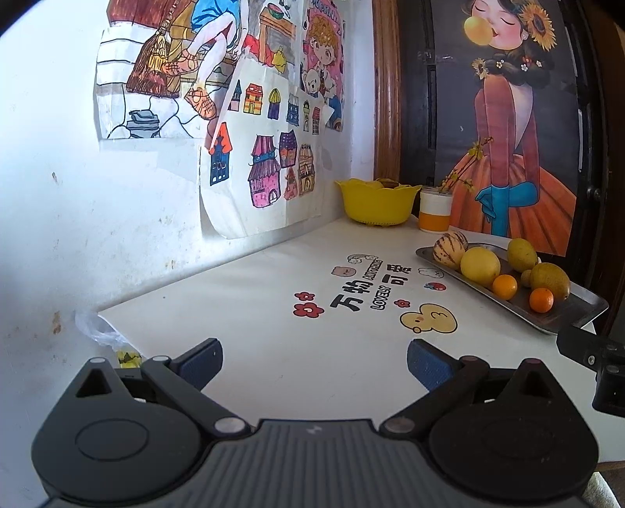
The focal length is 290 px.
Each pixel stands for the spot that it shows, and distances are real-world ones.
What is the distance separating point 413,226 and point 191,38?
644mm

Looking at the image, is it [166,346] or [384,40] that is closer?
[166,346]

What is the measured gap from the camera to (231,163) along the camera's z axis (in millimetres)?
359

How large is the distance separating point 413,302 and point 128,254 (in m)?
0.312

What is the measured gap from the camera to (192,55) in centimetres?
24.5

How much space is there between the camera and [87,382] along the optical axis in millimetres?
65

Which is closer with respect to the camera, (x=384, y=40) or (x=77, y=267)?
(x=77, y=267)

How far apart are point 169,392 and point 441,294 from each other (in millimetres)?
338

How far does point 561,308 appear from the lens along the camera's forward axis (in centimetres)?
28.0

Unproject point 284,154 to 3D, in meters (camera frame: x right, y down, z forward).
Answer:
(-0.051, -0.195, 0.456)

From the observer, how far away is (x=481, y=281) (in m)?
0.337

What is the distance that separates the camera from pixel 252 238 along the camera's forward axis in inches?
17.24

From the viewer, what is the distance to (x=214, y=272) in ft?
1.083

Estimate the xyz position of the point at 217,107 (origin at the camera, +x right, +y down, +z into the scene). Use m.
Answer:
(-0.122, -0.206, 0.308)

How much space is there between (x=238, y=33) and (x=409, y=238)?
510mm

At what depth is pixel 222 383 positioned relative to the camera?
181 millimetres

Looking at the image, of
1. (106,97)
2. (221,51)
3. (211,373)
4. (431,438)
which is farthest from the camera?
(221,51)

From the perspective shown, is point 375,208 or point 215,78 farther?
point 375,208

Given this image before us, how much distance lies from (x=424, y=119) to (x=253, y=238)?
2.670 feet

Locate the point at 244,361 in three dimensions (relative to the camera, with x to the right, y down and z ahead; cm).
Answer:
(-5.3, 6.8, 20.6)

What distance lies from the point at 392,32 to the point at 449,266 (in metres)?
0.738

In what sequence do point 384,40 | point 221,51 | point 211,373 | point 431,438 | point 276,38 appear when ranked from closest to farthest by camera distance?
1. point 431,438
2. point 211,373
3. point 221,51
4. point 276,38
5. point 384,40

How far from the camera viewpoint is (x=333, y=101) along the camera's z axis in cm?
62.7
